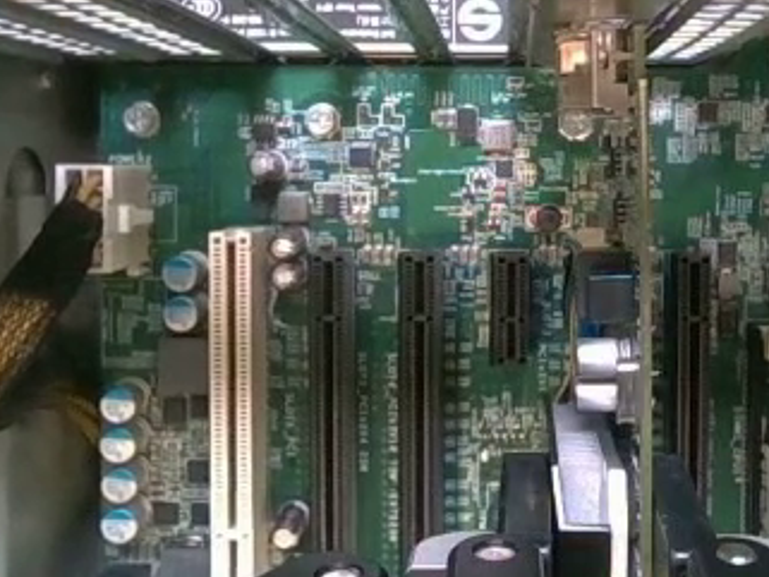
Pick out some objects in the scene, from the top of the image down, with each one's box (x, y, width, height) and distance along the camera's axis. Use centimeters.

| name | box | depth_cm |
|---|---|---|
| silver capacitor | [249, 148, 41, 36] | 20.9 |
| silver capacitor | [268, 225, 41, 36] | 20.8 |
| black expansion slot | [307, 249, 52, 304] | 21.4 |
| black expansion slot | [489, 249, 43, 115] | 21.3 |
| black expansion slot | [398, 251, 48, 302] | 21.1 |
| black expansion slot | [664, 251, 48, 252] | 21.1 |

